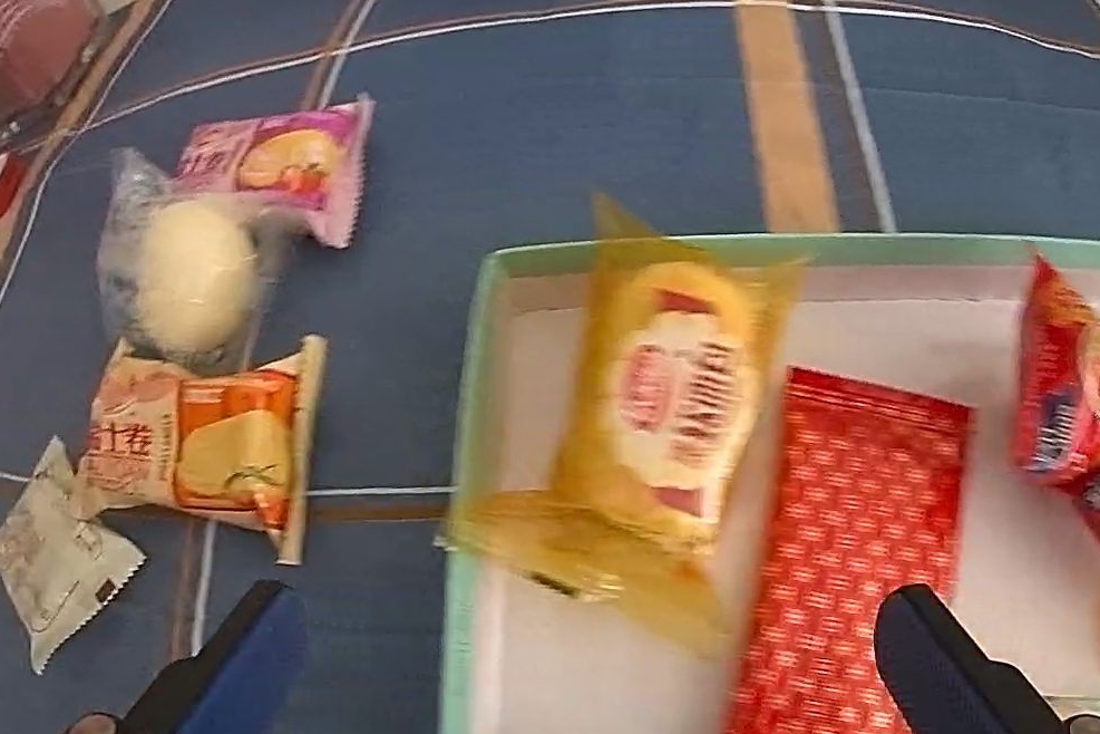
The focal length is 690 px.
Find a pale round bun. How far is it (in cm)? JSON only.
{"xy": [197, 260], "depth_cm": 20.5}
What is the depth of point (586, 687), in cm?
17.3
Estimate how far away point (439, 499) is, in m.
0.202
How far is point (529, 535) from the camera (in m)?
0.162
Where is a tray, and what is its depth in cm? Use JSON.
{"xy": [557, 693], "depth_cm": 17.3}
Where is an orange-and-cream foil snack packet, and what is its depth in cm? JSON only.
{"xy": [674, 380], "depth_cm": 15.6}
